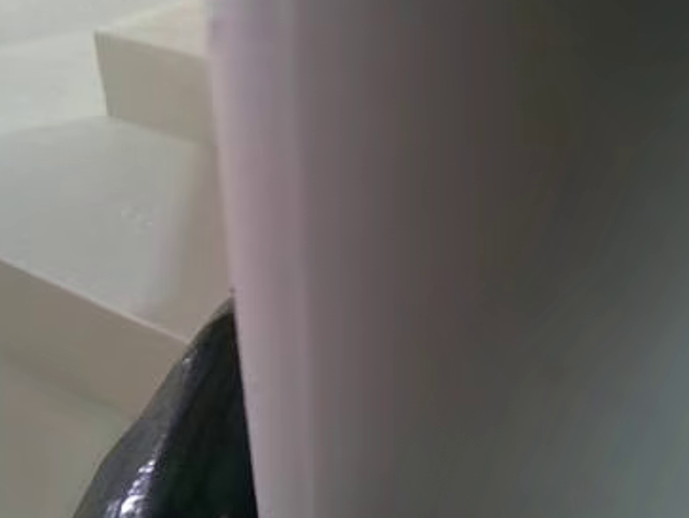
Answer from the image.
is the surface at column 217, row 420 closer than 10 cm to the camera
Answer: Yes
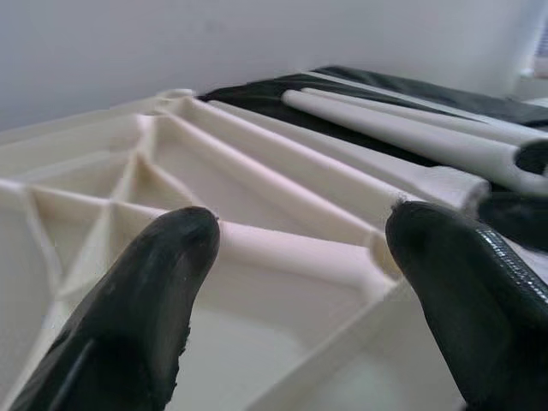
is the surface at column 473, row 111 closer than 30 cm to the camera
Answer: No
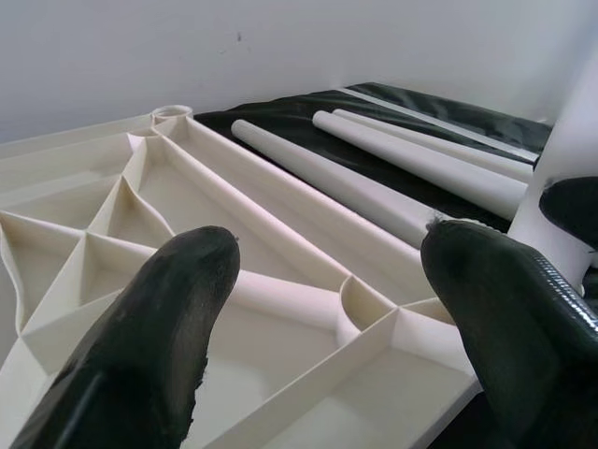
is the surface at column 492, row 195 closer than 60 cm to the camera
Answer: Yes
